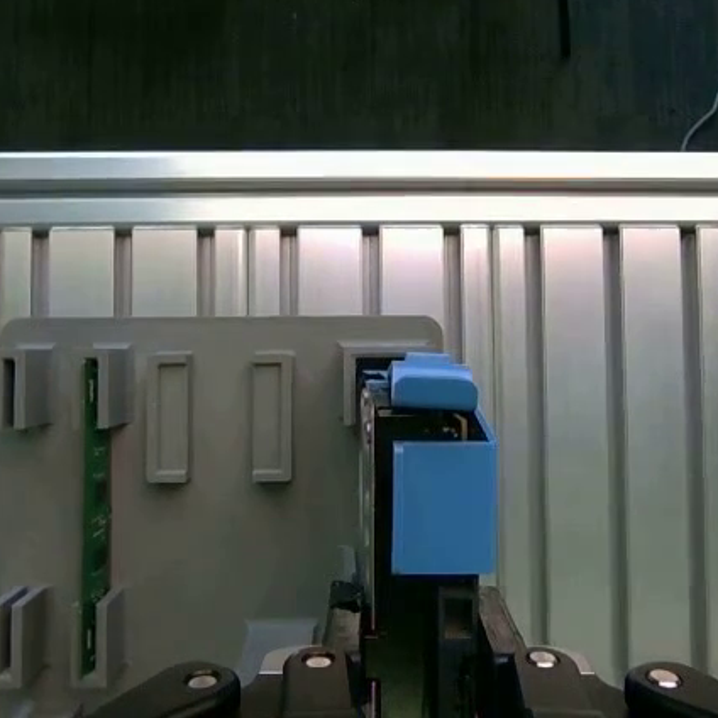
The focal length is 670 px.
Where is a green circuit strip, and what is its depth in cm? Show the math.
Location: (97, 437)
Edges: (94, 361), (94, 669)
Size in the image = 669 - 361 = 308 px
Real size: about 13.3 cm
Distance = focal length * real size / size in the image = 670 * 13.3 / 308 = 28.9 cm
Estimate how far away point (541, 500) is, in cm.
32.4
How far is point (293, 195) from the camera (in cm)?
32.4
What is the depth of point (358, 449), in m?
0.31
